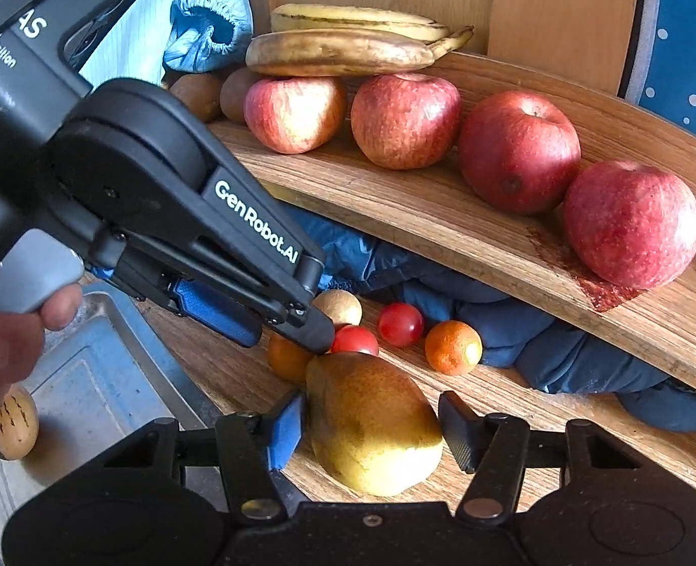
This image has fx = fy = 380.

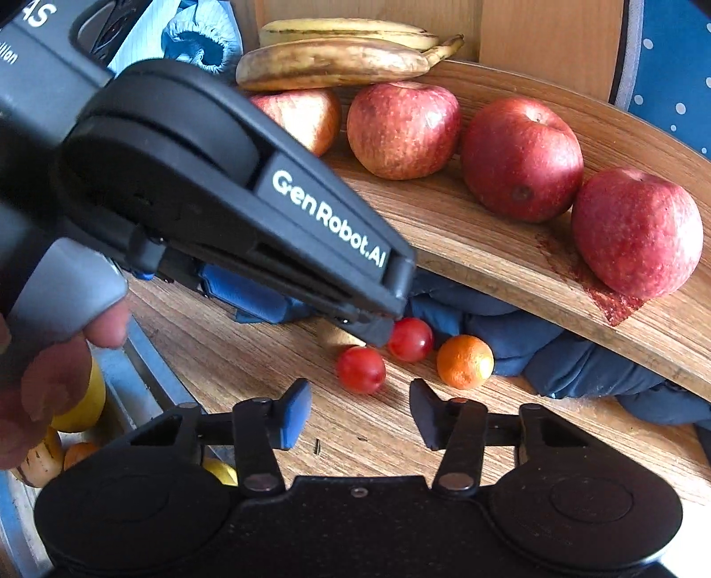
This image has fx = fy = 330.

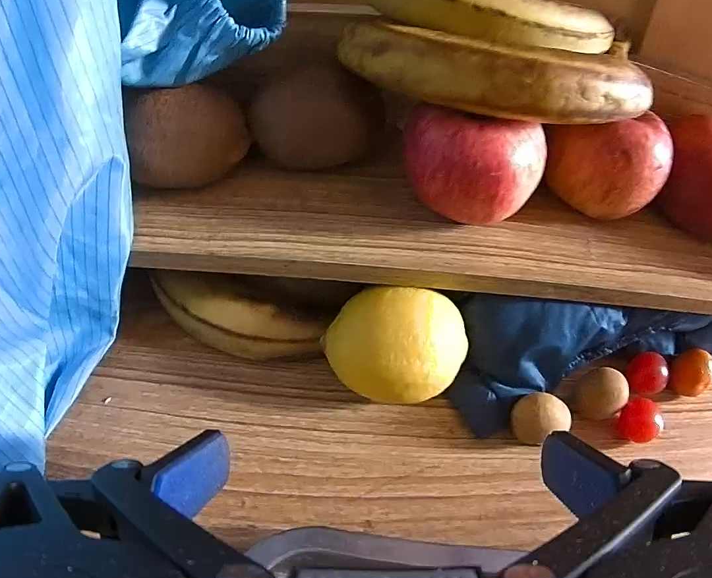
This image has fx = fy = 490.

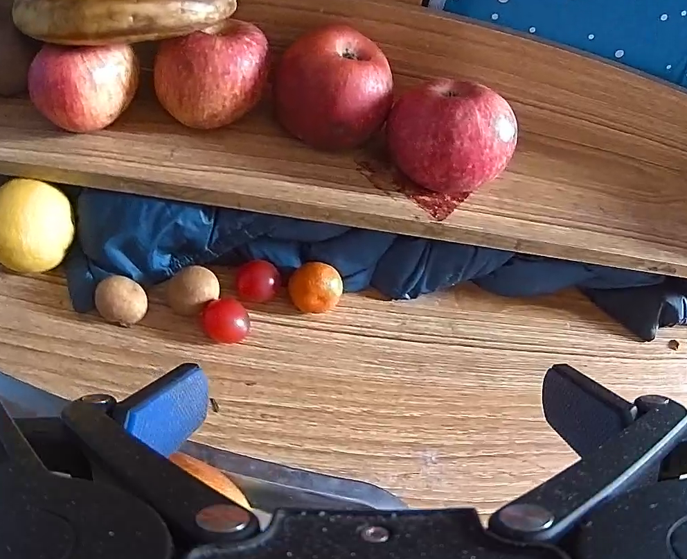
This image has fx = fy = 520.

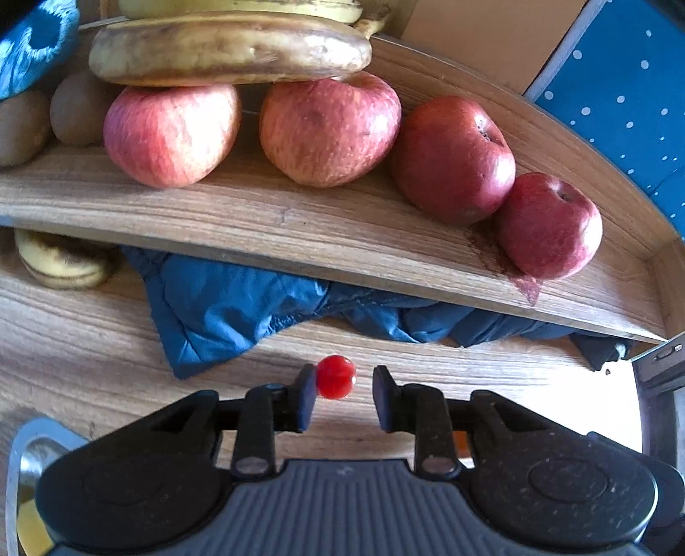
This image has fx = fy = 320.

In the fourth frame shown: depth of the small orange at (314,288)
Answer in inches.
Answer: approximately 11.3 in
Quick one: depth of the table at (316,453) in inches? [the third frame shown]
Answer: approximately 8.6 in
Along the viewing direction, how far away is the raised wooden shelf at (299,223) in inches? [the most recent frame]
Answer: approximately 5.8 in
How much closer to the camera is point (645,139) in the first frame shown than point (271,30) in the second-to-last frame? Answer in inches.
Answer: 5.0 in
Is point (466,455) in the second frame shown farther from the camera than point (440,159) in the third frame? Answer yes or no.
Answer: no
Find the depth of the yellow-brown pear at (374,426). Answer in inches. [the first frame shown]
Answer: approximately 4.5 in
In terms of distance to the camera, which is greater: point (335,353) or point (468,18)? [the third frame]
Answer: point (335,353)
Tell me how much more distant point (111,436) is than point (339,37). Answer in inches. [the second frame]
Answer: approximately 0.9 in
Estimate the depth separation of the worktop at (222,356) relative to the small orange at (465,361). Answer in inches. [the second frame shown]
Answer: approximately 1.4 in
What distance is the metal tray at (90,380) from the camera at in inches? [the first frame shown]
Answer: approximately 7.8 in
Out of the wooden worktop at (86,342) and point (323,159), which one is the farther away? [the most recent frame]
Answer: the wooden worktop at (86,342)
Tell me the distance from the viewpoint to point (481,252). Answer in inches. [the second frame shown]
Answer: approximately 5.8 in
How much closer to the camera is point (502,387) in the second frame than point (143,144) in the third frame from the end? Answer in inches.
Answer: 1.1 in
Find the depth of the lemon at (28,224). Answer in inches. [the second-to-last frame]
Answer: approximately 9.9 in
